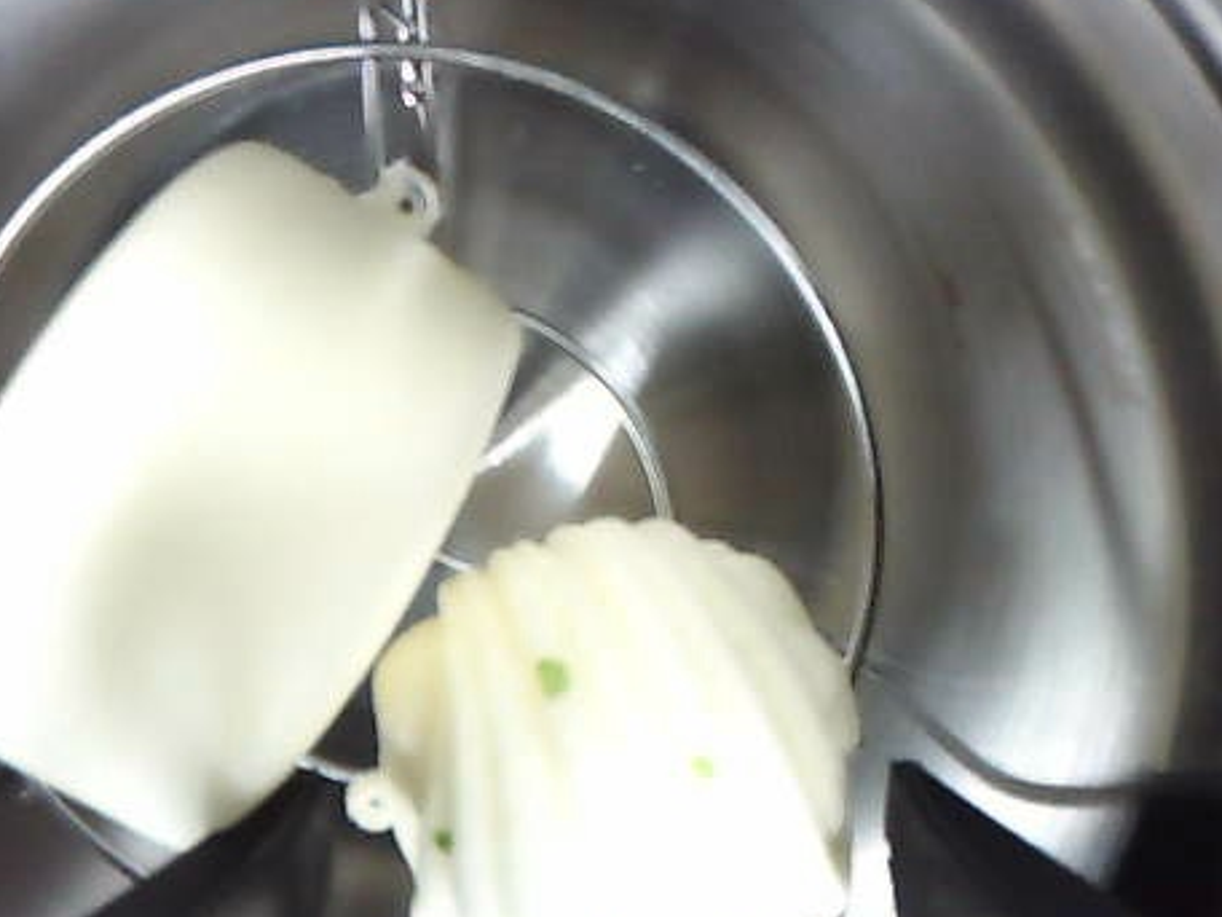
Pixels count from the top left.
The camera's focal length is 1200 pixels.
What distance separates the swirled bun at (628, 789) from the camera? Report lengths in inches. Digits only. 4.5
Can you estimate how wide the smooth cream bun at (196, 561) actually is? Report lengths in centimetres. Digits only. 3.7
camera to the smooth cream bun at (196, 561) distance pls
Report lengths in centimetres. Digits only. 10.0
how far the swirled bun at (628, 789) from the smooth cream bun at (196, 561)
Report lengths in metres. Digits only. 0.044
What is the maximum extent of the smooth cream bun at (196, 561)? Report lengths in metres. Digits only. 0.064
